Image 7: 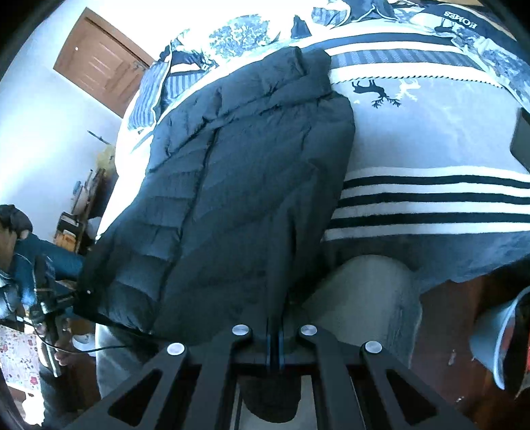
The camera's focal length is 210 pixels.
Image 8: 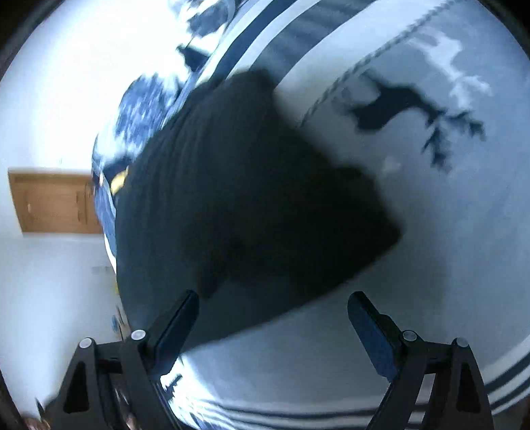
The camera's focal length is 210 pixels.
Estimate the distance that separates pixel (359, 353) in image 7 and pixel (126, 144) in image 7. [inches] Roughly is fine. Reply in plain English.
Estimated: 50in.
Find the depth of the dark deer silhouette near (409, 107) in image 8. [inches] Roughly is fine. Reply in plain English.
Close to 4in.
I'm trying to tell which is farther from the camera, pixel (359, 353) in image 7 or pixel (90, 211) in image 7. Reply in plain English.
The more distant is pixel (90, 211) in image 7.
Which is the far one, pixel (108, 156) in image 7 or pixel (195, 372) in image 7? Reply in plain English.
Pixel (108, 156) in image 7, by depth.
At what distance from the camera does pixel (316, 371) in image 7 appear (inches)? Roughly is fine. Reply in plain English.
Around 2in.
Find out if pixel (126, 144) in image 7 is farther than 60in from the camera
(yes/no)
no
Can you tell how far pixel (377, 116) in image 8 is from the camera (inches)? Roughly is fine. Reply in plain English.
The camera is 5in from pixel (377, 116) in image 8.
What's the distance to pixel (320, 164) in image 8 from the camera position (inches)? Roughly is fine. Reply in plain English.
About 6in from the camera.
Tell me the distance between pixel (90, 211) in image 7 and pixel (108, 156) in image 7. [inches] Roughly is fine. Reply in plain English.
I'd say 21in.
